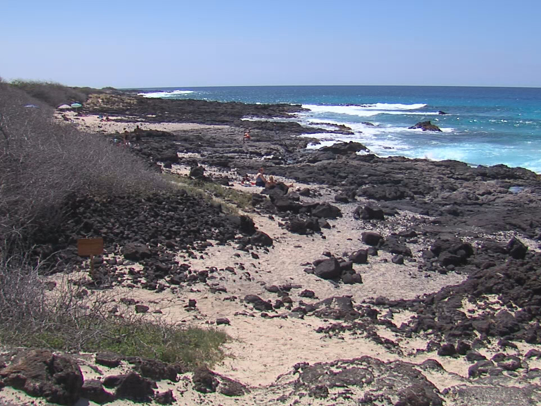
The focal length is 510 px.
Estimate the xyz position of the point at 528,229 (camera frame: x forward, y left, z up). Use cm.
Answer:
(1234, -650, -68)

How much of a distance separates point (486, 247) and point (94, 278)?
7.76 metres

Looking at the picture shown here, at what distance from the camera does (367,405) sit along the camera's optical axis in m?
4.33

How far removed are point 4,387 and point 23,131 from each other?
270 inches

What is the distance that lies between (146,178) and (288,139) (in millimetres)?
18443

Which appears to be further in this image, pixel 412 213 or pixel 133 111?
pixel 133 111

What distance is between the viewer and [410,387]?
459cm

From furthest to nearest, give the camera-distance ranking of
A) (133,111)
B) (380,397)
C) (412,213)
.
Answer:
1. (133,111)
2. (412,213)
3. (380,397)

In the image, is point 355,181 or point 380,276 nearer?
point 380,276

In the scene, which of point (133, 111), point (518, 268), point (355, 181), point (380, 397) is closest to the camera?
point (380, 397)

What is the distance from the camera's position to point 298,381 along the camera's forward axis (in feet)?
15.8

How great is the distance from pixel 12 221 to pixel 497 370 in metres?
6.81

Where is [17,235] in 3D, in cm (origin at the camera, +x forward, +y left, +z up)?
(758, 363, -48)

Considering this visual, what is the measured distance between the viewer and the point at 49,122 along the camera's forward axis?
12181 millimetres

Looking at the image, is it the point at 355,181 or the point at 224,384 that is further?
the point at 355,181

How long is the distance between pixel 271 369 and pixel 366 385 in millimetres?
1127

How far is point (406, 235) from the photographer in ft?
38.2

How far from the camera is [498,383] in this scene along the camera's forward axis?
16.8ft

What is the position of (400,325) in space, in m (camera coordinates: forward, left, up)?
(7.06, -1.85, -1.73)

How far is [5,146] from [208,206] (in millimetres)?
4273

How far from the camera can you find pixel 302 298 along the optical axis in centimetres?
803

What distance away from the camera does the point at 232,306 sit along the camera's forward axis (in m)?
7.44

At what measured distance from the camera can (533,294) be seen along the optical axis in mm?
7778
